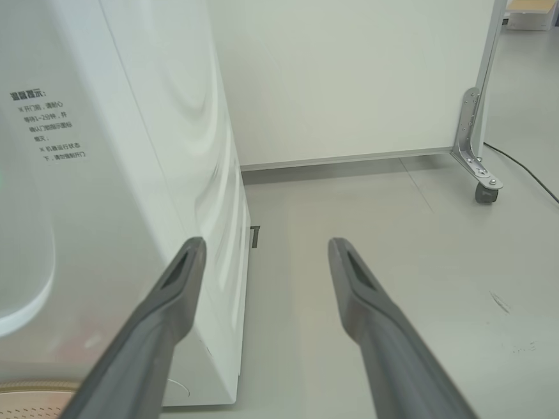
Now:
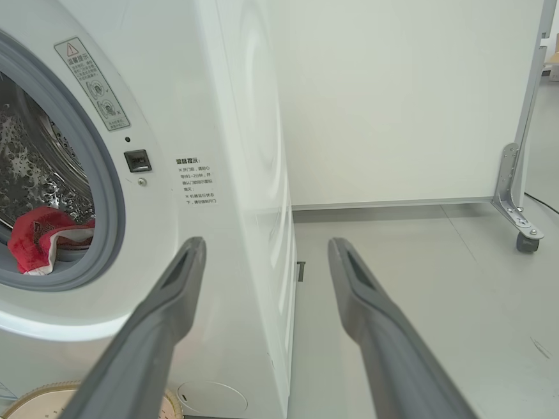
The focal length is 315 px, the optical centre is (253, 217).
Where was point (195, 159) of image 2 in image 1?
[38, 92]
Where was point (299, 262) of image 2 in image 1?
[253, 226]
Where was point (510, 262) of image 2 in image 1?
[470, 215]
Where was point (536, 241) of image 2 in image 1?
[495, 192]
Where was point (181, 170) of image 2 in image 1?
[23, 110]
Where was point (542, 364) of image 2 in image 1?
[501, 318]
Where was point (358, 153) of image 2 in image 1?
[312, 104]
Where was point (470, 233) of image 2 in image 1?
[429, 186]
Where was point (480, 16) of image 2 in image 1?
out of view
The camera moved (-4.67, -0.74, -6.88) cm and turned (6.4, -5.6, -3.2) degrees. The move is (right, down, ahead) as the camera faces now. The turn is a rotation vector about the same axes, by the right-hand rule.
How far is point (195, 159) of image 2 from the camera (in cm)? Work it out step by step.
Same point in image 1: (38, 92)
Lens distortion: small
Corrected for the turn = (38, 92) rotated by (-6.4, 5.6, 3.2) degrees = (93, 127)
Shift in x = 93 - 195 = -102 px
Pixels from centre = 93 - 253 = -160 px
Depth = (focal length * move right - pixels from centre * move ahead) / shift = (315 * (-4.67) - (-160) * (-6.88)) / (-102) = (-1471.05 - 1100.8) / (-102) = -2571.85 / (-102) = 25.2 cm
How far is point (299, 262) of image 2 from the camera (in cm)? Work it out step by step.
Same point in image 1: (253, 226)
Lens distortion: small
Corrected for the turn = (253, 226) rotated by (-6.4, 5.6, 3.2) degrees = (283, 262)
Shift in x = 283 - 299 = -16 px
Pixels from centre = 283 - 253 = 30 px
Depth = (focal length * move right - pixels from centre * move ahead) / shift = (315 * (-4.67) - 30 * (-6.88)) / (-16) = (-1471.05 - (-206.4)) / (-16) = -1264.65 / (-16) = 79.0 cm
